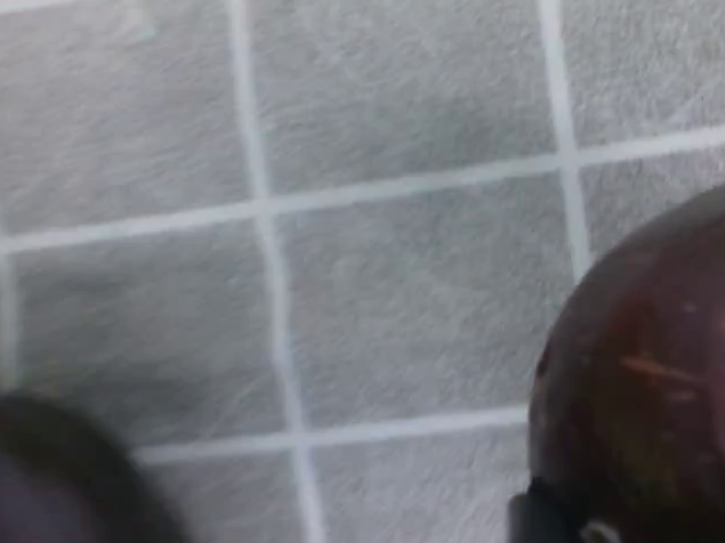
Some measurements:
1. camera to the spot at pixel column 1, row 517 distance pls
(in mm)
157 mm
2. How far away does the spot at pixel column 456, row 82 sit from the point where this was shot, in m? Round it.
0.17 m
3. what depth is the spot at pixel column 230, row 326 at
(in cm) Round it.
18 cm
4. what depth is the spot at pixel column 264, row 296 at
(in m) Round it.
0.18 m
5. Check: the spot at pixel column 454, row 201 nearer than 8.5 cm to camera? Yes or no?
no
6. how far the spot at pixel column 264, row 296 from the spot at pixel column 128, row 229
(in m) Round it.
0.03 m
